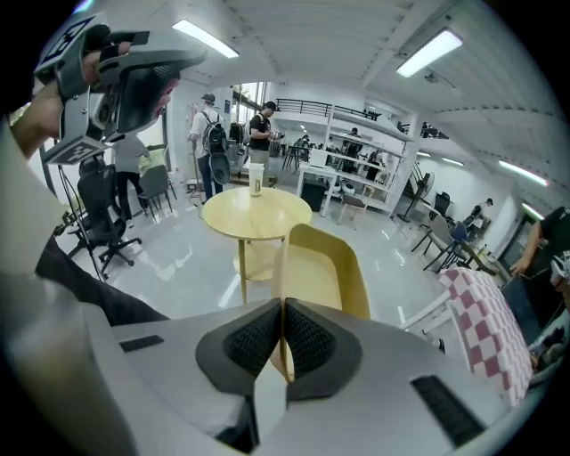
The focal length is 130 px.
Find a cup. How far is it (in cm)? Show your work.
Pixel: (256, 168)
Edge pixels: (256, 163), (256, 195)
Apparent size = 195 − 163 = 32 px
True size ≈ 19.0 cm
Depth = focal length × true size ÷ apparent size = 130 × 19.0 ÷ 32 = 77.2 cm
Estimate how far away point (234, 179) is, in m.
3.21
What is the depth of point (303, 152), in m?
4.53
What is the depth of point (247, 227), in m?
0.56
